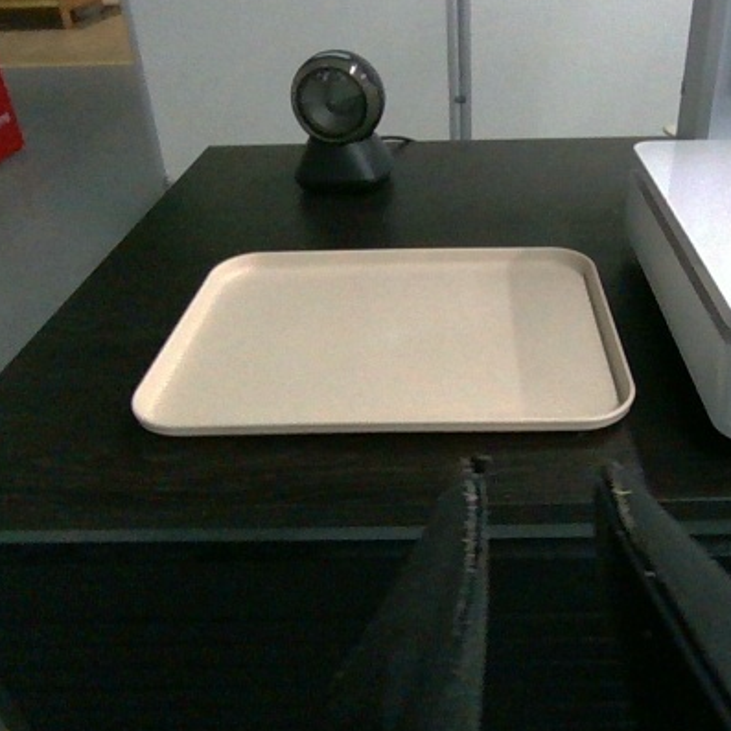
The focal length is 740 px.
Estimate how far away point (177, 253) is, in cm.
64.3
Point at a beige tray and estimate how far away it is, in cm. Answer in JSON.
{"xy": [413, 339], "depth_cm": 51.2}
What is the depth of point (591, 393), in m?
0.45
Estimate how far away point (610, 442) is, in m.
0.42
